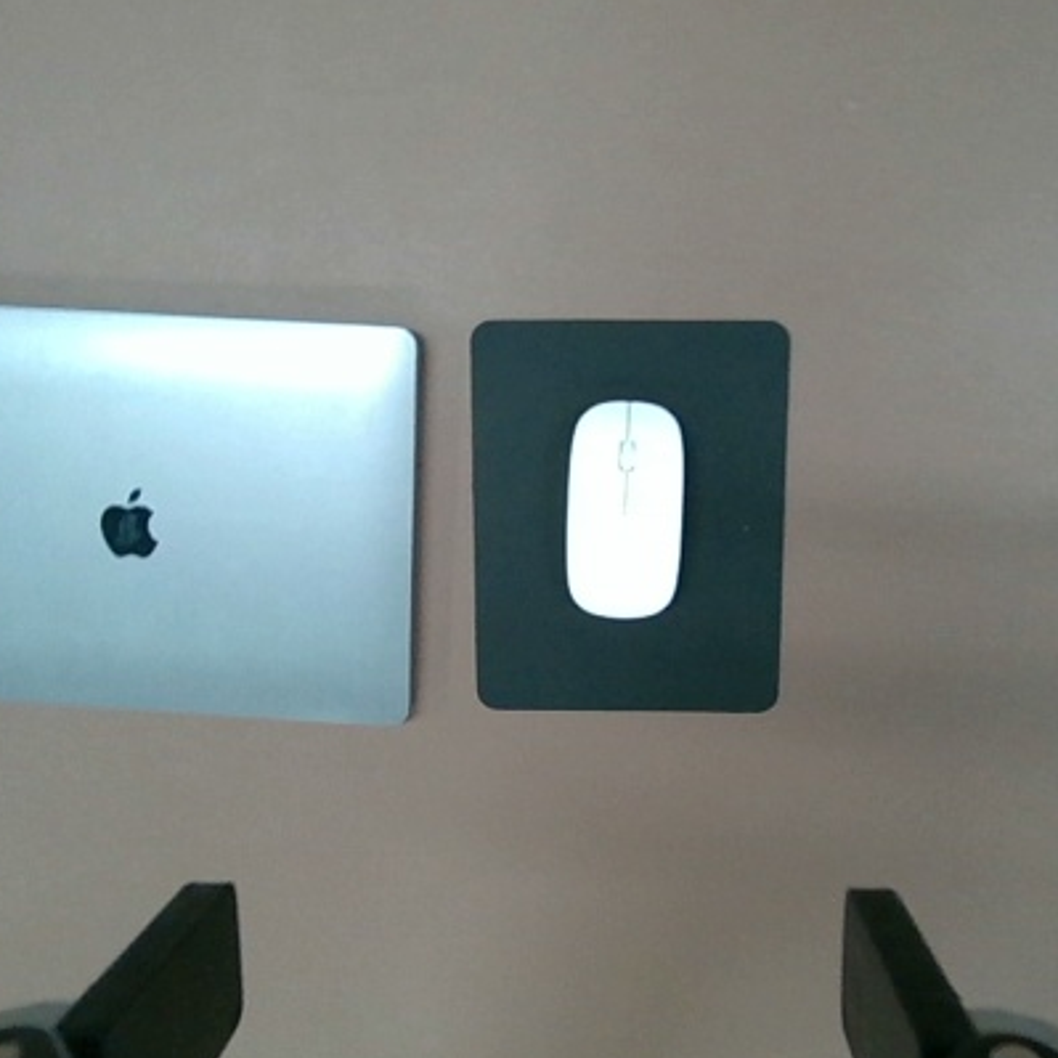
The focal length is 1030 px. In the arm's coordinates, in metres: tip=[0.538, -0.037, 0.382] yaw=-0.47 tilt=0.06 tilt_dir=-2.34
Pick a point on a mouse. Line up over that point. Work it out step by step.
Mouse: at (629, 441)
Spot straight below the gripper: (598, 568)
Gap right in the picture ≈ 0.017 m
Gap up in the picture ≈ 0.065 m
Picture right, in the arm's axes = (cos(yaw), sin(yaw)) = (cos(-0.47), sin(-0.47)) = (0.892, -0.453)
Picture up, in the arm's axes = (-sin(yaw), cos(yaw)) = (0.453, 0.892)
Move = gap right × picture right + gap up × picture up = 0.017 × (0.892, -0.453) + 0.065 × (0.453, 0.892) = (0.045, 0.050) m
New position = tip + move = (0.538, -0.037) + (0.045, 0.050) = (0.583, 0.013) m
Length of the move = √(0.045² + 0.050²) = 0.067 m
Lined up before moving (within 0.02 m)? 0.067 ≥ 0.02, so no
